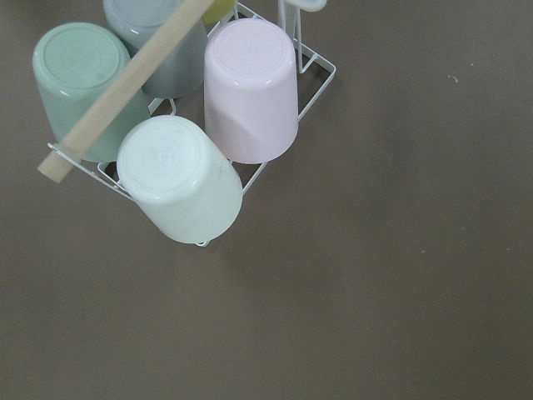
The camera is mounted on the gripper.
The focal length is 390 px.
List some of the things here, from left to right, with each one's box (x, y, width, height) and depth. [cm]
1. green plastic cup: [32, 22, 118, 140]; 23.1 cm
2. wooden stick: [37, 0, 177, 183]; 21.6 cm
3. white wire rack: [47, 3, 289, 244]; 40.8 cm
4. white plastic cup: [117, 116, 125, 127]; 22.1 cm
5. white plastic cup: [204, 18, 94, 145]; 23.2 cm

